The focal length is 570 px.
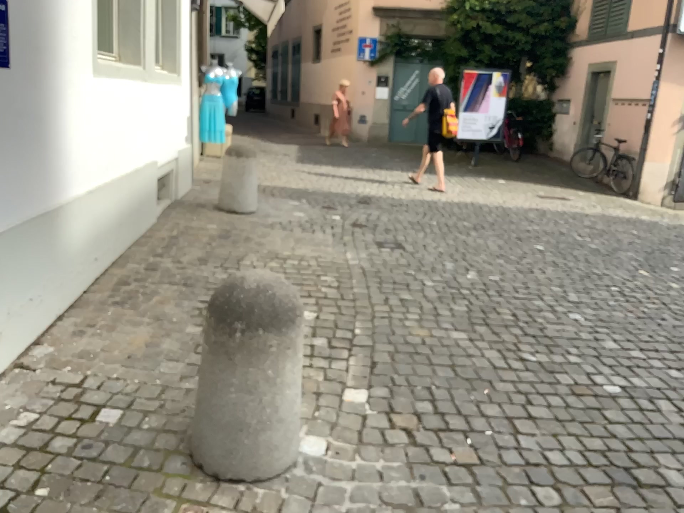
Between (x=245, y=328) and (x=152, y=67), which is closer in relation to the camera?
(x=245, y=328)

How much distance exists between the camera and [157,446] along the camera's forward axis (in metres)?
2.08

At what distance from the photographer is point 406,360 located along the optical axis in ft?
9.77

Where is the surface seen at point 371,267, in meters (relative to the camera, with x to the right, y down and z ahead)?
(0.27, 0.08, 4.46)

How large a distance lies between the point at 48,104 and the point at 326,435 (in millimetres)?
2019

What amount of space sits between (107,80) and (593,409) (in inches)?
131

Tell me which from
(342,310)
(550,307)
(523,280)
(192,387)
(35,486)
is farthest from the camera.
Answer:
(523,280)

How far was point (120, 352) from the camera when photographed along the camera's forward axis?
2.72 meters

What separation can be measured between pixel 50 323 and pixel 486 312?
2570 millimetres

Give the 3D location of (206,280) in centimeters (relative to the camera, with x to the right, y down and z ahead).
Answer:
(-87, 16, 380)

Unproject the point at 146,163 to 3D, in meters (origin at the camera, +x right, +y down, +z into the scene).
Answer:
(-1.52, -0.75, 4.62)

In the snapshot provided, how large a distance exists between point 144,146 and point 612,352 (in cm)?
361

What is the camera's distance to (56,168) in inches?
112

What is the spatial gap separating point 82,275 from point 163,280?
550 mm

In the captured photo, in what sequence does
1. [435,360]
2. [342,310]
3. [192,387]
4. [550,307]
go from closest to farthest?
1. [192,387]
2. [435,360]
3. [342,310]
4. [550,307]

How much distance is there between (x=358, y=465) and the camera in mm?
2117

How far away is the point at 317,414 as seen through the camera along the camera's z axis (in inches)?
95.7

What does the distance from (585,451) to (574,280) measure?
8.73ft

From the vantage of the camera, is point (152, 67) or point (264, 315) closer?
point (264, 315)

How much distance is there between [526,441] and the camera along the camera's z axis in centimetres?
239

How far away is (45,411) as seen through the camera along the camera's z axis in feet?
7.21

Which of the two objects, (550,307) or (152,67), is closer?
(550,307)

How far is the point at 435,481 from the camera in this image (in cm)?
207
